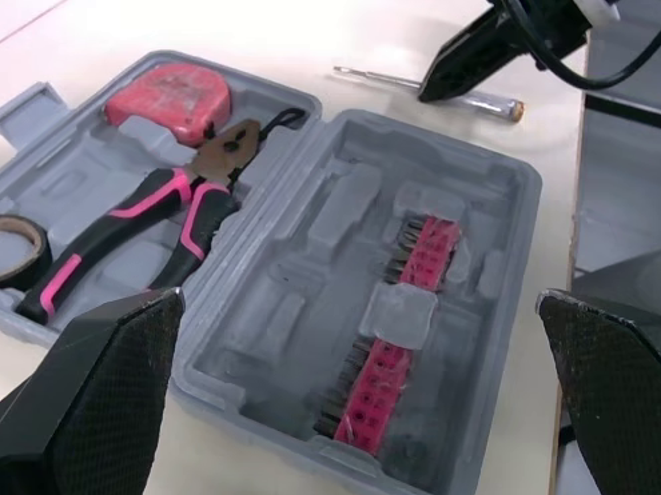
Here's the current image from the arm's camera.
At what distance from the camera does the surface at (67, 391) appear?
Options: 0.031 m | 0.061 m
0.061 m
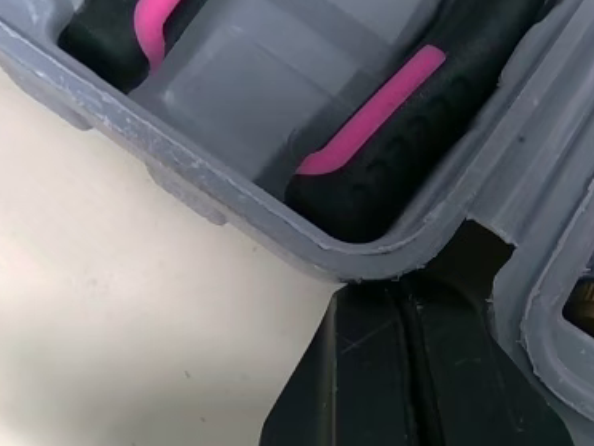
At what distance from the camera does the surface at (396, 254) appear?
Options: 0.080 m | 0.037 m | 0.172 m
0.080 m
